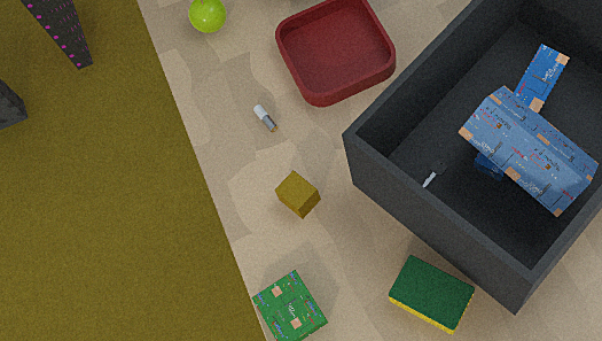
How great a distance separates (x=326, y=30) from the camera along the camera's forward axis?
1.165 meters

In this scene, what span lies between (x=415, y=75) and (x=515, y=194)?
23.9 centimetres

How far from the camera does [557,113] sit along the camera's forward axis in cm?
104.2

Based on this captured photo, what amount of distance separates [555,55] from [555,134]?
0.121 meters

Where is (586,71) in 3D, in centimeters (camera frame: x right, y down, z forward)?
(44.7, -15.4, 106.2)

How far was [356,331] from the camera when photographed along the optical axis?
965mm

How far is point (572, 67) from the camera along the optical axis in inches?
42.06

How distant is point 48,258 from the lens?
2100 millimetres

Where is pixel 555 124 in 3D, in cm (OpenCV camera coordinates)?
(38.6, -7.0, 103.5)

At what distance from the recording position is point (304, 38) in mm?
1165

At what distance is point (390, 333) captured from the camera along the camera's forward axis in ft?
3.136

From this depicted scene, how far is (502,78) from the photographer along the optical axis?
1.079 metres

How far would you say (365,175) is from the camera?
0.961 metres

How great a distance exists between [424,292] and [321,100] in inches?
13.50

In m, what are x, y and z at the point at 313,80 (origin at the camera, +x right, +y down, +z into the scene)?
(0.021, -0.144, 1.130)
